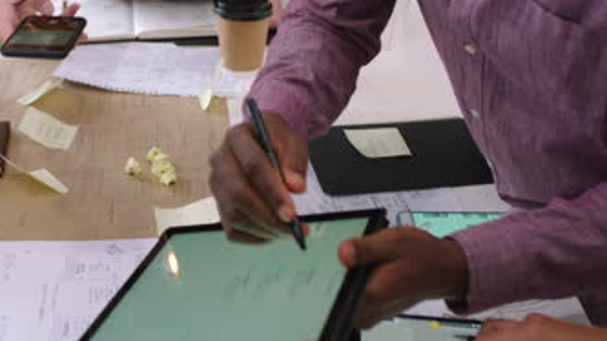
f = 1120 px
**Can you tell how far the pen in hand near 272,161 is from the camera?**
Estimated at 98.2 centimeters.

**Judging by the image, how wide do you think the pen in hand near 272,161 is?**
Roughly 0.7 centimeters.

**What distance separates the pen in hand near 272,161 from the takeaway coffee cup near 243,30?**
Close to 45.6 centimeters.

